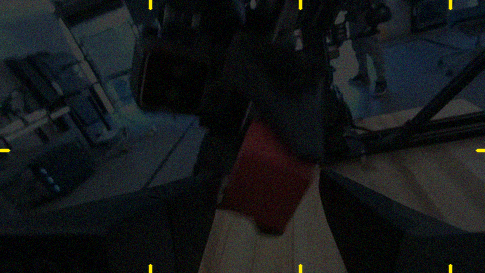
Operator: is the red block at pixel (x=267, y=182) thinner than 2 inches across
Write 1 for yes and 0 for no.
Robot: 1
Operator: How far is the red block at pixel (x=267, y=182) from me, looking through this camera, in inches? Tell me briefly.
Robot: 3.8 inches from the camera.
